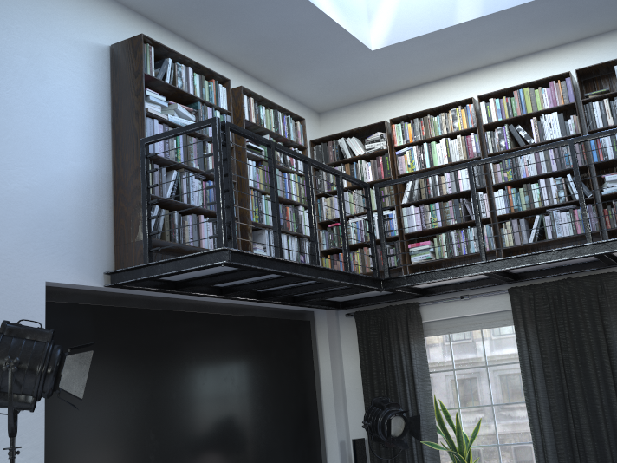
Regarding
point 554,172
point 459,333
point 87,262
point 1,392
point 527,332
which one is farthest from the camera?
point 459,333

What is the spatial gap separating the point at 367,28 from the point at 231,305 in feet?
8.84

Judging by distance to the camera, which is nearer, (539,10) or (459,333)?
(539,10)

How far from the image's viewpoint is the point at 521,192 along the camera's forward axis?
600 cm

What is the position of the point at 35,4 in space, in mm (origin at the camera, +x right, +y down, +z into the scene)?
(-1731, -1438, 4890)

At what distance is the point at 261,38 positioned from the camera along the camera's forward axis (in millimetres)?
6331

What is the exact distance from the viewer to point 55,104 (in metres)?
4.90

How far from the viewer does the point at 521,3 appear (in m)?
6.07

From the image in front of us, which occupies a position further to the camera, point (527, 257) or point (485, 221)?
point (485, 221)

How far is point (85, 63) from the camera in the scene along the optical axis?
17.0 feet

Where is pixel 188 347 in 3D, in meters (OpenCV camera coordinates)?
(-0.88, 0.85, 5.81)

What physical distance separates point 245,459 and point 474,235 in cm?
271

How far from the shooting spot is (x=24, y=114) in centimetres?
467

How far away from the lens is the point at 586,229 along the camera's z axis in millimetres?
5693

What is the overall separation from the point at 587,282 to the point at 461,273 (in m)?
1.17

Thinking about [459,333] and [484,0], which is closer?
[484,0]

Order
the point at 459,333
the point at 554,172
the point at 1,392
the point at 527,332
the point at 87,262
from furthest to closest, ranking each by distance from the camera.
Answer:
the point at 459,333 > the point at 527,332 > the point at 554,172 > the point at 87,262 > the point at 1,392

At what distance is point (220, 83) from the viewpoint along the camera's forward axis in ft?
20.4

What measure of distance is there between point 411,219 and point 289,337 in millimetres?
1561

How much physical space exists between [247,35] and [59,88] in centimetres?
184

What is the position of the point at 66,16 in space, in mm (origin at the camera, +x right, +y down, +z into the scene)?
(-1606, -1431, 5113)

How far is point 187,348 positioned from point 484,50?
3.72m

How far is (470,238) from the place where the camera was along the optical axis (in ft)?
22.4
